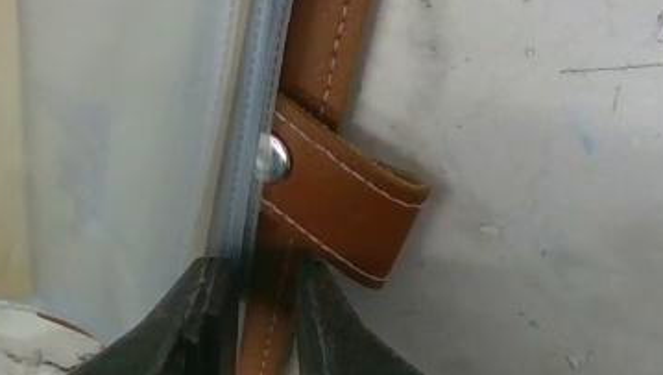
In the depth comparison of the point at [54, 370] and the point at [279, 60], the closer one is the point at [279, 60].
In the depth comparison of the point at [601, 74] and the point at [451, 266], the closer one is the point at [601, 74].
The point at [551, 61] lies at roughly twelve centimetres from the camera.
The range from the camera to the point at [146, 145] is fourteen centimetres.
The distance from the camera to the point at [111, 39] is thirteen centimetres.
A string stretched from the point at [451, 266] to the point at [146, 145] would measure six centimetres.
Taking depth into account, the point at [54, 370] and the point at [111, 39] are nine centimetres apart.
